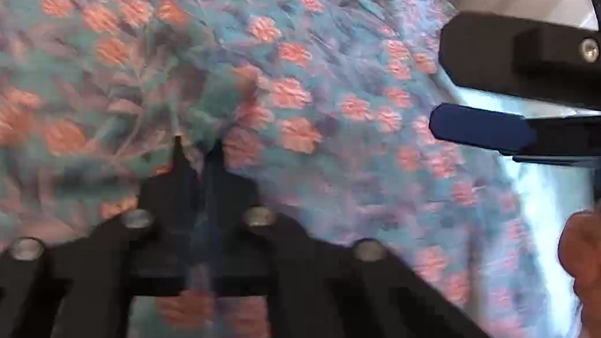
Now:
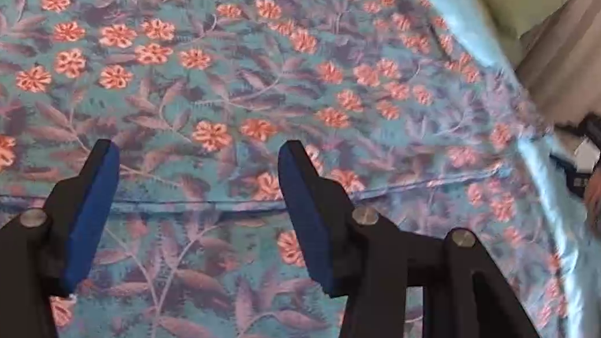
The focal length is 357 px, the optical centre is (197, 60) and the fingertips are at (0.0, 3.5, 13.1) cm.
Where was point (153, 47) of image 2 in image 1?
out of view
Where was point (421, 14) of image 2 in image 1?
out of view
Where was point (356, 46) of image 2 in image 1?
[224, 5]
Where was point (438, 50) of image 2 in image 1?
out of view
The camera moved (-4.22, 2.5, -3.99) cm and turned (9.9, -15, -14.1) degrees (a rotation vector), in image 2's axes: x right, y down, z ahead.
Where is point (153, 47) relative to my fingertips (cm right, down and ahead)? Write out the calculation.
Match in image 1: out of view, so can't triangulate
Depth ≈ 19.8 cm
Right of the camera = (x − centre x) × depth ÷ focal length = (153 − 197) × 19.8 ÷ 357 = -2.4 cm
Down from the camera = (y − centre y) × depth ÷ focal length = (47 − 60) × 19.8 ÷ 357 = -0.7 cm
Offset = (right, down, depth) − fingertips = (-2.4, -0.7, 19.8) − (0.0, 3.5, 13.1) = (-2.4, -4.2, 6.7) cm
Between the fingers? no
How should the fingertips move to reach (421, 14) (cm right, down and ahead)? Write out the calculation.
Match in image 1: out of view, so can't triangulate
Depth ≈ 28.0 cm
Right of the camera ≈ 20.6 cm
Down from the camera ≈ -4.2 cm
Offset = (right, down, depth) − fingertips = (20.6, -4.2, 28.0) − (0.0, 3.5, 13.1) = (20.6, -7.7, 14.9) cm
Between the fingers? no
